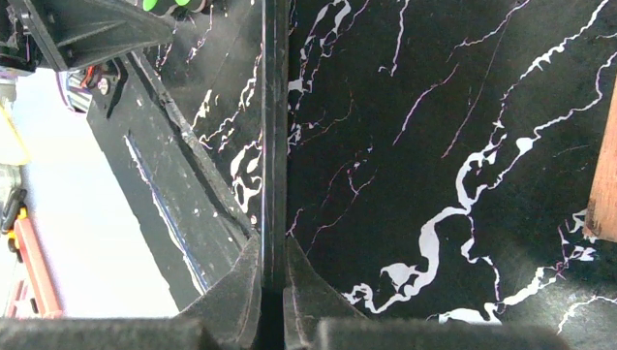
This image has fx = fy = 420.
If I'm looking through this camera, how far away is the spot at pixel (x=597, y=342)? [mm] 186 millimetres
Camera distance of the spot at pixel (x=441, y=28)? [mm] 224 millimetres
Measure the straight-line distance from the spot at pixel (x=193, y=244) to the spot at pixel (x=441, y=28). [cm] 28 centimetres
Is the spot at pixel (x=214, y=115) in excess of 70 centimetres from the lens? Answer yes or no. No
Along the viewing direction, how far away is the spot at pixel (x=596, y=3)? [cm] 18 centimetres
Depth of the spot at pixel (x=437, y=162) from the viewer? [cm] 23 centimetres
